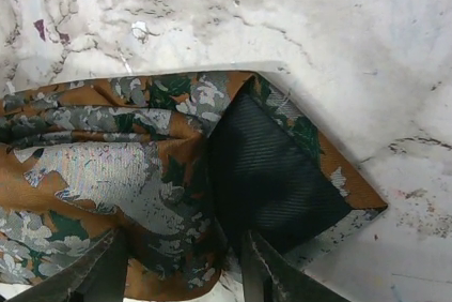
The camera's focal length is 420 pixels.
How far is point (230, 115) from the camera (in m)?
0.135
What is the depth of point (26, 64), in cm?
20.5
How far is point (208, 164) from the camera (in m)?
0.146
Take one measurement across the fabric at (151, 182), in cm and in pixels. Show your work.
True size: about 8.2 cm
Endpoints: (143, 77), (160, 300)
Size in the image = sqrt((160 - 143)^2 + (300 - 77)^2) = 224 px
